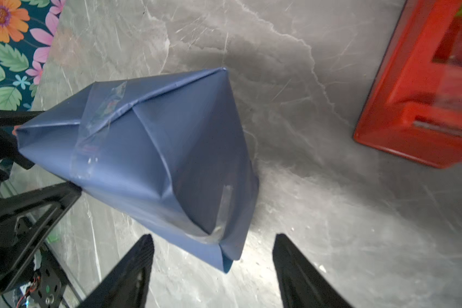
Input: State the up/down offset of the red tape dispenser located at [417, 93] from the gripper's pointing line in the tool frame.
Output: 59 mm up.
Input: Measure the sideways offset of the red tape dispenser located at [417, 93] from the jaws.
Output: 133 mm to the right.
Input: The red tape dispenser located at [417, 93] — depth?
Output: 116 mm.
